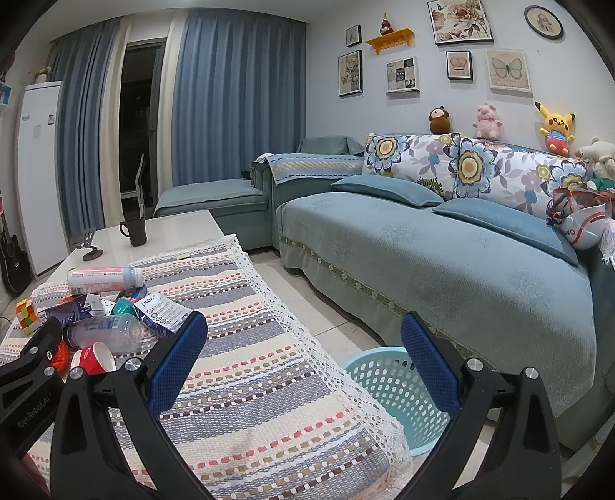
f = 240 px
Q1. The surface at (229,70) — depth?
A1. approx. 186.3 cm

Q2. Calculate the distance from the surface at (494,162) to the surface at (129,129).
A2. approx. 365.9 cm

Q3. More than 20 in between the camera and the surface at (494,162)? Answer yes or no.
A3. yes

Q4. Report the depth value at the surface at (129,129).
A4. approx. 214.3 cm

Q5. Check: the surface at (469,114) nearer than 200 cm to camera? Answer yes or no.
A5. yes

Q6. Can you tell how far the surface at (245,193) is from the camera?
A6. approx. 143.3 cm

